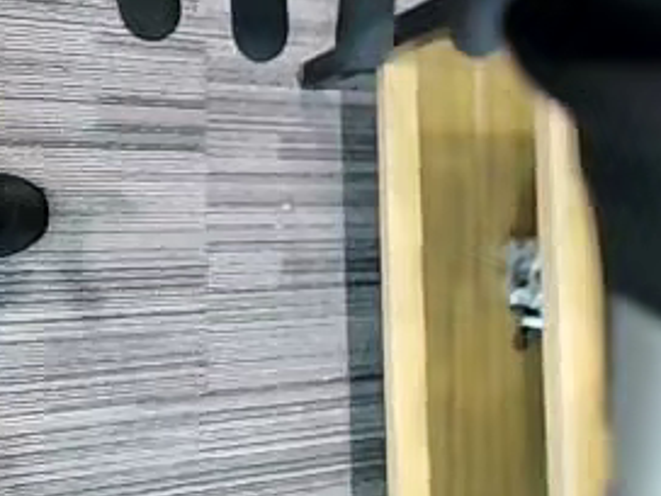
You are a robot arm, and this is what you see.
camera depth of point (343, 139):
68.9cm
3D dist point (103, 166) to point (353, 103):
22.8cm
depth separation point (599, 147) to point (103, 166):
54.7cm
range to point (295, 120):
66.9cm
